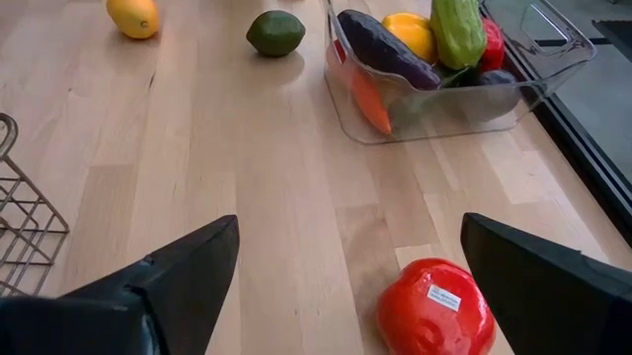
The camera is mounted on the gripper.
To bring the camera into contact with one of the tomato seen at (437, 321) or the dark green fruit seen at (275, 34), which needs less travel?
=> the tomato
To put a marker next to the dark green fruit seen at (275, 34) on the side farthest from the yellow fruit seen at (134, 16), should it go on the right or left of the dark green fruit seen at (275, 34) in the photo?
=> right
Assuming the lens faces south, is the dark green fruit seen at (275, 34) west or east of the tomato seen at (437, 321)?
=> east
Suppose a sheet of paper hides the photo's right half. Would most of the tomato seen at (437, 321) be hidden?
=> yes
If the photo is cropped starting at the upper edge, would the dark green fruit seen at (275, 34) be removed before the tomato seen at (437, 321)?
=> yes
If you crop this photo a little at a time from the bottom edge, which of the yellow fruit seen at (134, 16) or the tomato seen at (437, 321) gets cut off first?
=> the tomato
